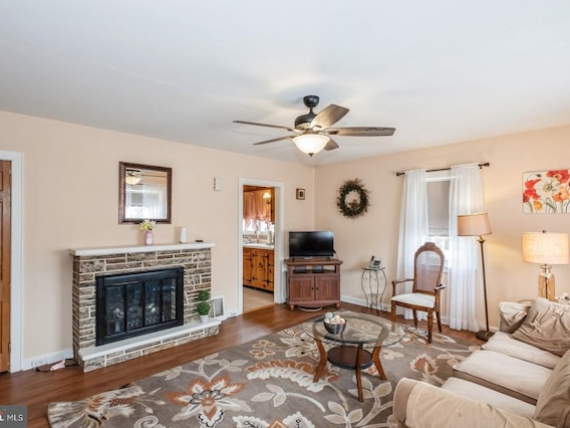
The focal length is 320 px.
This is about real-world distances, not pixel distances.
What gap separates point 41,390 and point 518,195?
18.0ft

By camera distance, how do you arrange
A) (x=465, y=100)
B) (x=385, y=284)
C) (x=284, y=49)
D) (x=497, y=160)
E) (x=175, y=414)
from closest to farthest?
(x=284, y=49)
(x=175, y=414)
(x=465, y=100)
(x=497, y=160)
(x=385, y=284)

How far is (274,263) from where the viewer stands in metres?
5.99

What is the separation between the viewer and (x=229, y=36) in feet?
6.15

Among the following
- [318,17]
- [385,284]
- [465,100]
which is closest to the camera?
[318,17]

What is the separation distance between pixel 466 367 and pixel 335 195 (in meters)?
4.00

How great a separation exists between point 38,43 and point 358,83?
2.17m

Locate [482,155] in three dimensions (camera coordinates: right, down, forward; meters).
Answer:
(2.62, -0.78, 4.30)

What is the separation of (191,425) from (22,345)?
214 centimetres

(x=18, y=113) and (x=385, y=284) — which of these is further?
(x=385, y=284)

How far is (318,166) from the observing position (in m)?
6.32

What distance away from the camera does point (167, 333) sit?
3.77 m

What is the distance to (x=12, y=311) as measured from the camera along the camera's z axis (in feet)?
10.2

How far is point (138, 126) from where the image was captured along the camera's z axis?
3610 mm

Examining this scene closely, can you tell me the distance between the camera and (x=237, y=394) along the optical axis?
2737 mm

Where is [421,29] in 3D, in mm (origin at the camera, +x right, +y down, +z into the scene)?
(777, -1045, 1829)

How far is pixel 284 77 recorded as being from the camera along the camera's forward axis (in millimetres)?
2397

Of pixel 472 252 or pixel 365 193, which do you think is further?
pixel 365 193

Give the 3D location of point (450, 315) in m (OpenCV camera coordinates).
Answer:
(2.30, 1.42, 4.50)

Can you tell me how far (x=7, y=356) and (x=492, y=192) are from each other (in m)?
5.79

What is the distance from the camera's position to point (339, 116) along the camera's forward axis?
2.37 meters

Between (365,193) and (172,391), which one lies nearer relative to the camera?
(172,391)

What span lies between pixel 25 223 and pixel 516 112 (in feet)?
16.7
